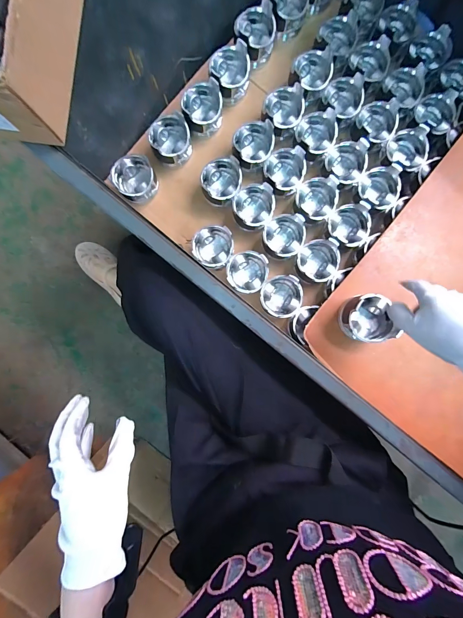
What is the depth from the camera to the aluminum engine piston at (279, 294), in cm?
60.3
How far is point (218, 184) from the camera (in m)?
0.58
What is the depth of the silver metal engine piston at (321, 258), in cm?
60.6
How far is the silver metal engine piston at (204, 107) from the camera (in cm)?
62.5
